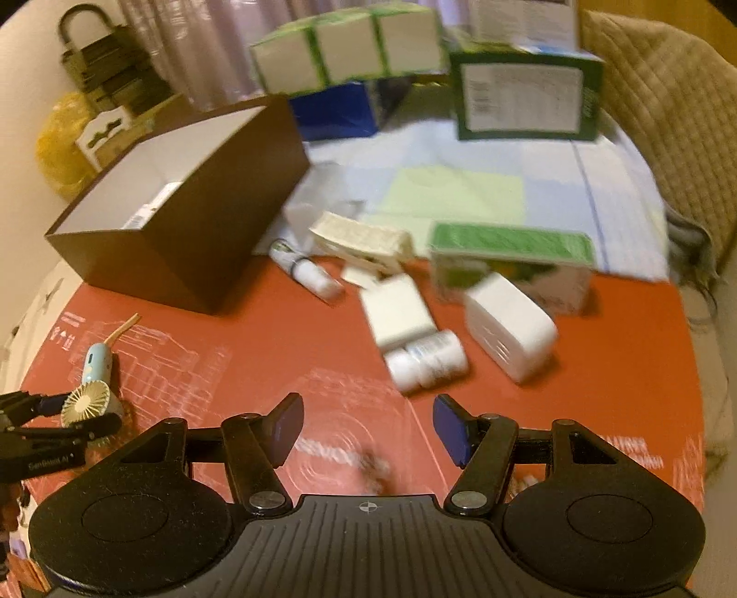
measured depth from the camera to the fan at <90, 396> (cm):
23
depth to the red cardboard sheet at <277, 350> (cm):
27
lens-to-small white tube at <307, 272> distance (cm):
29
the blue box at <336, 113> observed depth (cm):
43
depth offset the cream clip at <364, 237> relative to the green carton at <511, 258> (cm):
6
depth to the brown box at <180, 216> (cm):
25
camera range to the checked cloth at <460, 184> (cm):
34
